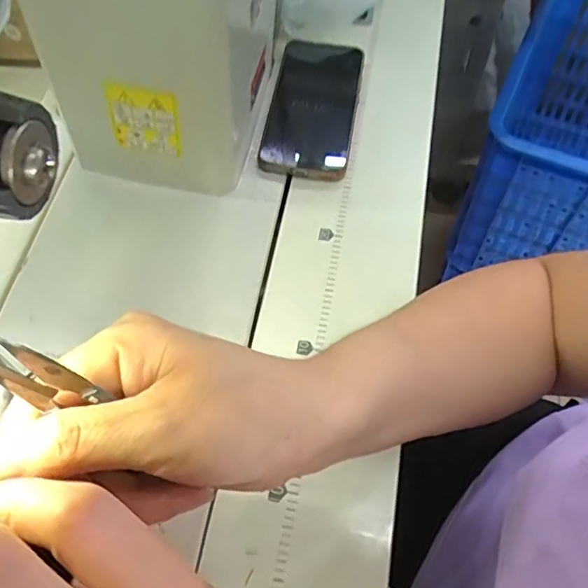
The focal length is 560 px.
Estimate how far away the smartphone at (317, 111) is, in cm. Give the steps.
Opposite edges: (320, 43), (300, 177)
Real span parallel to the image plane ≈ 12.3 cm
Span in pixels = √((320 − 300)² + (177 − 43)²) = 135 px
Depth = focal length × real span / span in pixels = 560 × 12.3 / 135 = 51.0 cm
